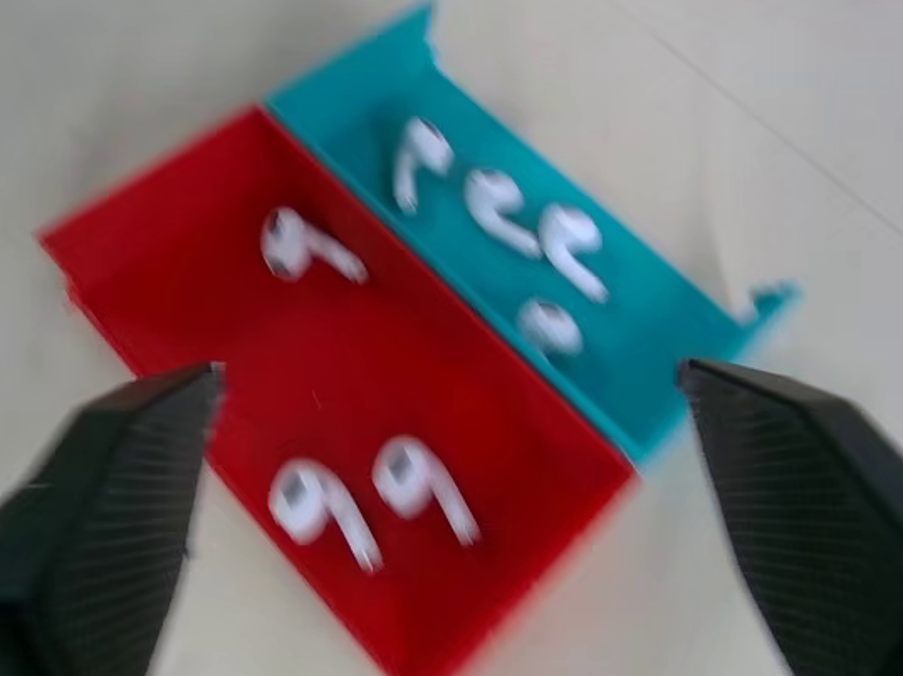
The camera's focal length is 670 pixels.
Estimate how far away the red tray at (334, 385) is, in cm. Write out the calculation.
Actual size ≈ 9.1 cm
Endpoints: (223, 478), (448, 290)
Apparent size = √((448 - 223)² + (478 - 290)²) = 293 px
Depth = focal length · actual size / apparent size = 670 · 9.1 / 293 = 20.8 cm
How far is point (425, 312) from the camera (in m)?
0.226
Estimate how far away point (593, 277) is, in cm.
24.1
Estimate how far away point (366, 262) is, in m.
0.239
